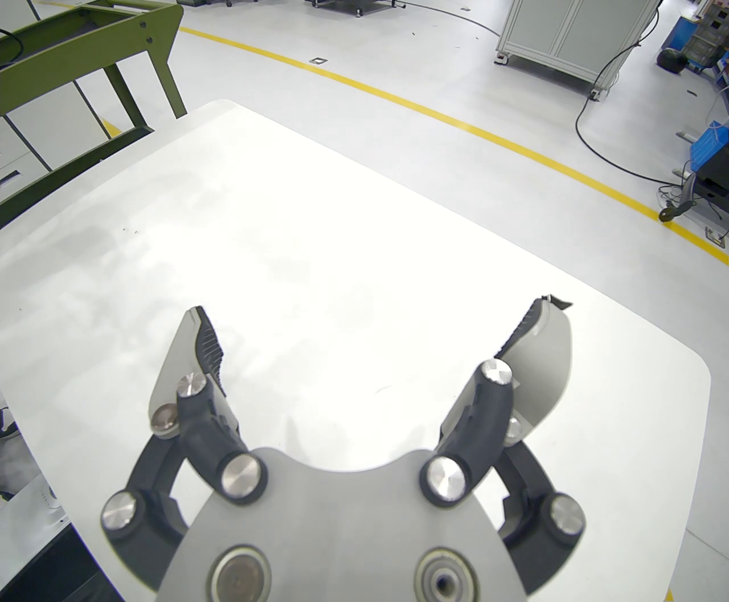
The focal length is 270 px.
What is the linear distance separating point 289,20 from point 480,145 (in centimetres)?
279.9

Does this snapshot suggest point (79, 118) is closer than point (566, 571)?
No

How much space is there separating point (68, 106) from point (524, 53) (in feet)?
11.156

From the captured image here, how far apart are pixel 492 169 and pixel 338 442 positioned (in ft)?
5.573

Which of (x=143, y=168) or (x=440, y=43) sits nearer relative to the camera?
(x=143, y=168)

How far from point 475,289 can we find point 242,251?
1.103 feet

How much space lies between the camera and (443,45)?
2.507 metres

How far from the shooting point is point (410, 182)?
1.437 meters

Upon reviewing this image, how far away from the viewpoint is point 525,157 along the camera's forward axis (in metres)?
1.567

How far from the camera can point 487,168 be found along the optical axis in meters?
1.507

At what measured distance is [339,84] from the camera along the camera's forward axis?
2.031 metres

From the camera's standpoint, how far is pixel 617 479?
26.0 centimetres

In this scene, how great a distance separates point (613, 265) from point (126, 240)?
1733mm

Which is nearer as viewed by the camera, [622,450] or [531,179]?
[622,450]

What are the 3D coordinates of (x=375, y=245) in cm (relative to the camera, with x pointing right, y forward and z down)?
(3.7, 40.6, -6.6)

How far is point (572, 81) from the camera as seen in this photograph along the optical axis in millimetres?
2201

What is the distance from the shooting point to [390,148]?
160.1cm

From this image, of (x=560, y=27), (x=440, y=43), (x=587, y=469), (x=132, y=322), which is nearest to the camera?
(x=587, y=469)

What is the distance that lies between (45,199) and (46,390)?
14.73 inches

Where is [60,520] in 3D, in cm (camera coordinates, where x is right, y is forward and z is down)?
(-49.5, 41.8, 39.7)

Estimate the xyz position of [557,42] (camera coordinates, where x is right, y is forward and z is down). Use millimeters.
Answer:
(1688, 1947, -1986)

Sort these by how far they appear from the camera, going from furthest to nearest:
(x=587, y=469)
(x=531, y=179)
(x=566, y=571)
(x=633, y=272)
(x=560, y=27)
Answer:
(x=560, y=27), (x=531, y=179), (x=633, y=272), (x=587, y=469), (x=566, y=571)

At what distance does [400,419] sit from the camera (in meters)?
0.293
